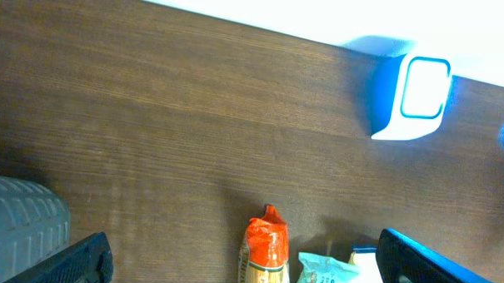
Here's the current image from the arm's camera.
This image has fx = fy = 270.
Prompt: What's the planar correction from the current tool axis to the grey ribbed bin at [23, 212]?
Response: Shift 19.2 centimeters left and 7.8 centimeters down.

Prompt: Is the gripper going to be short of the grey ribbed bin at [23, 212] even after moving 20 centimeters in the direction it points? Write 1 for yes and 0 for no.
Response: 0

